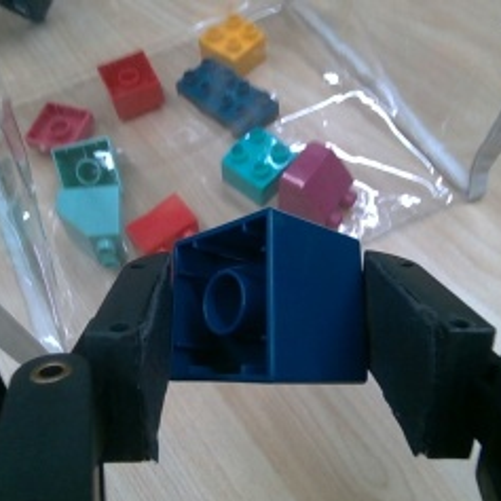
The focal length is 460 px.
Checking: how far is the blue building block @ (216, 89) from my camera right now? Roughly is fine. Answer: Maybe 0.29 m.
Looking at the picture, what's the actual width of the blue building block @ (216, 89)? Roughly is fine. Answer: 0.03 m or so.
